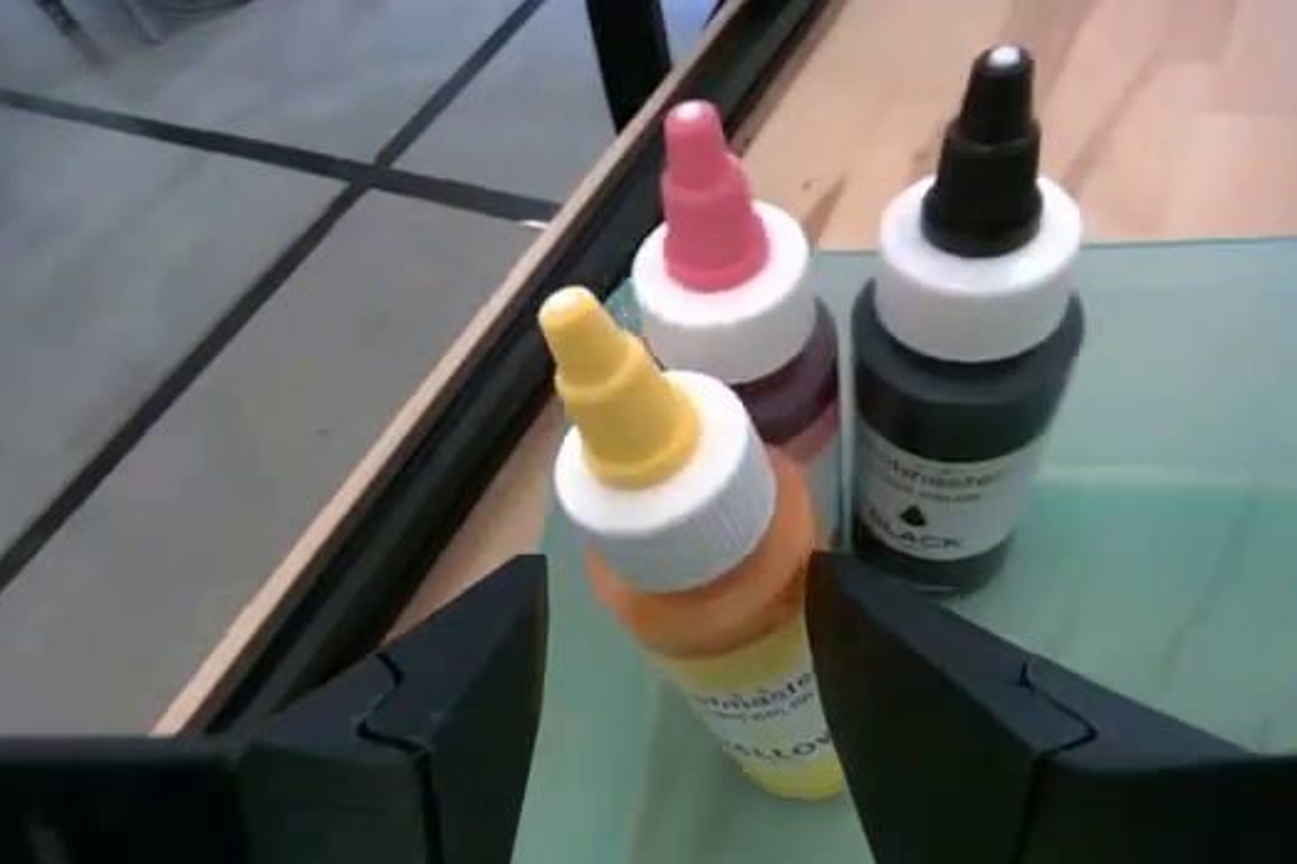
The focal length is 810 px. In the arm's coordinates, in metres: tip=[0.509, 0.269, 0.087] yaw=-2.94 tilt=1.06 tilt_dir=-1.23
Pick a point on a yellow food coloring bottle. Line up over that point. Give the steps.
Yellow food coloring bottle: pixel (706, 570)
Spot straight below the gripper: (683, 593)
Error right in the picture: about 0.004 m
Error up in the picture: about -0.003 m
Picture right, in the arm's axes = (cos(yaw), sin(yaw)) = (cos(-2.94), sin(-2.94)) = (-0.980, -0.200)
Picture up, in the arm's axes = (-sin(yaw), cos(yaw)) = (0.200, -0.980)
Move = error right * picture right + error up * picture up = 0.004 * (-0.980, -0.200) + (-0.003) * (0.200, -0.980) = (-0.005, 0.002) m
Target = tip + move = (0.509, 0.269) + (-0.005, 0.002) = (0.504, 0.271) m
Distance to move = sqrt((-0.005)^2 + 0.002^2) = 0.005 m
Already lined up (within 0.02 m)? 0.005 < 0.02, so yes
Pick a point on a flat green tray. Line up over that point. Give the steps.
Flat green tray: pixel (1199, 617)
Spot straight below the gripper: (683, 593)
Error right in the picture: about 0.093 m
Error up in the picture: about 0.021 m (measured in the arm's xy plane; from this camera angle, the point appears below the landing spot)
Picture right, in the arm's axes = (cos(yaw), sin(yaw)) = (cos(-2.94), sin(-2.94)) = (-0.980, -0.200)
Picture up, in the arm's axes = (-sin(yaw), cos(yaw)) = (0.200, -0.980)
Move = error right * picture right + error up * picture up = 0.093 * (-0.980, -0.200) + 0.021 * (0.200, -0.980) = (-0.087, -0.039) m
Target = tip + move = (0.509, 0.269) + (-0.087, -0.039) = (0.422, 0.230) m
Distance to move = sqrt((-0.087)^2 + (-0.039)^2) = 0.095 m
Already lined up (within 0.02 m)? 0.095 >= 0.02, so no
